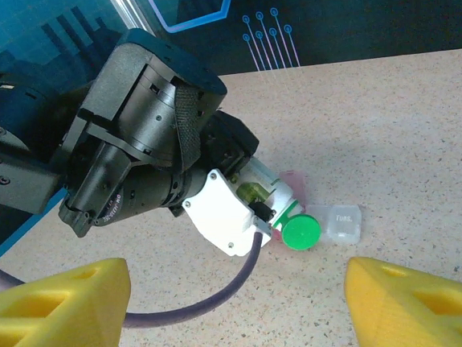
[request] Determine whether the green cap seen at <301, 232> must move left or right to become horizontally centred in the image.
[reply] Left.
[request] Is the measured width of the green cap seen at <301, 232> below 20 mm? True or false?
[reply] False.
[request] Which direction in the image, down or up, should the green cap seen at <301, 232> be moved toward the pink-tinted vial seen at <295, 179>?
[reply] Up.
